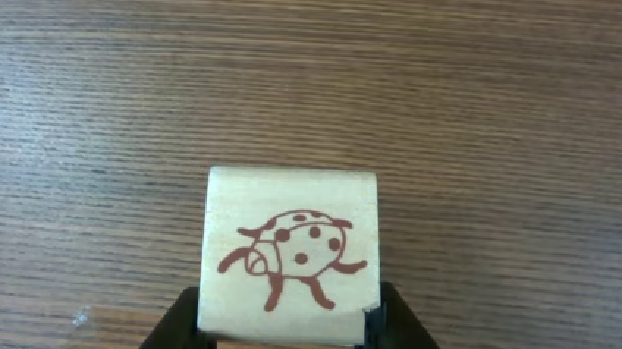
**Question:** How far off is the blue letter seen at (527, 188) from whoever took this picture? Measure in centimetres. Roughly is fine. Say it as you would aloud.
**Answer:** not found

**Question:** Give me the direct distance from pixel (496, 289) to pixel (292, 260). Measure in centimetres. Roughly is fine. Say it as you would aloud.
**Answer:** ten centimetres

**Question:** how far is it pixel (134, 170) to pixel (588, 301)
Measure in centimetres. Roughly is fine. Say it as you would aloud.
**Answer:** sixteen centimetres

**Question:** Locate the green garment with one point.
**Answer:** green garment not visible

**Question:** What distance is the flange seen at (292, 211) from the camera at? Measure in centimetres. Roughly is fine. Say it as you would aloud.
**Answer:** flange not visible

